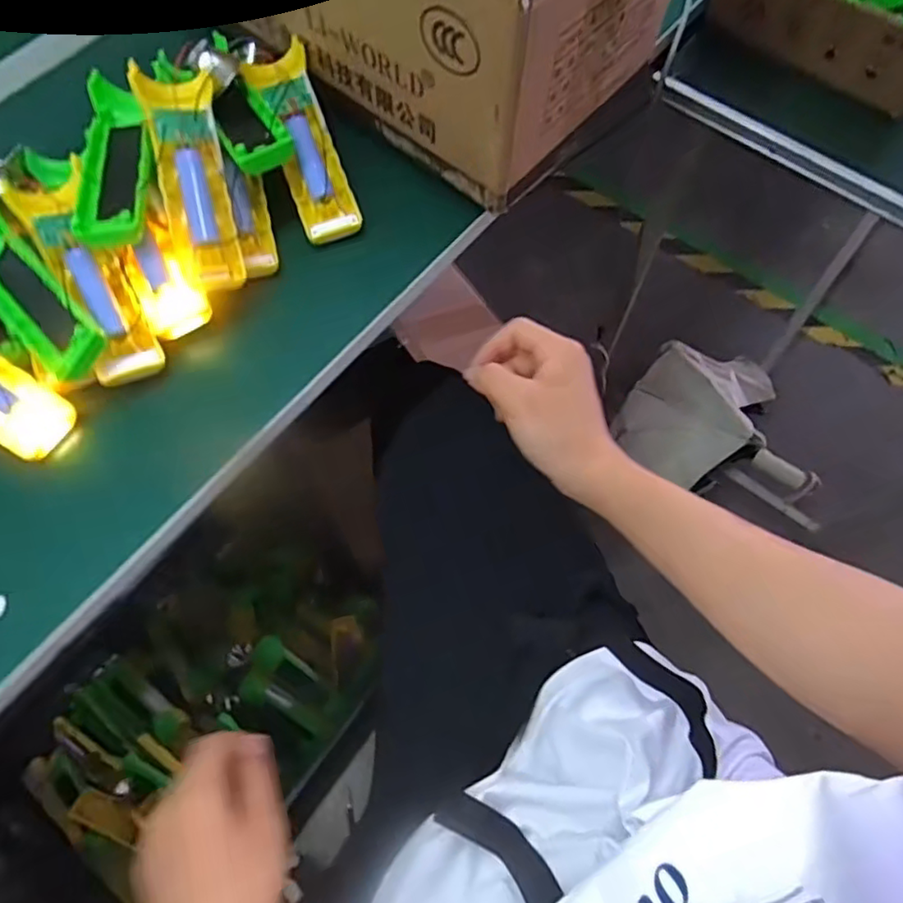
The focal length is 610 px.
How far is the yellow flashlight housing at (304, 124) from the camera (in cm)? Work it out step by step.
Edges: (271, 59), (343, 238)
Physical span ≈ 14.4 cm
Apparent span = √((343 - 271)² + (238 - 59)²) = 193 px
Depth = focal length × physical span / apparent span = 610 × 14.4 / 193 = 45.5 cm
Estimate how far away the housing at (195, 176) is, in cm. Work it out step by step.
Edges: (170, 83), (227, 291)
Physical span ≈ 14.5 cm
Apparent span = √((227 - 170)² + (291 - 83)²) = 216 px
Depth = focal length × physical span / apparent span = 610 × 14.5 / 216 = 40.9 cm
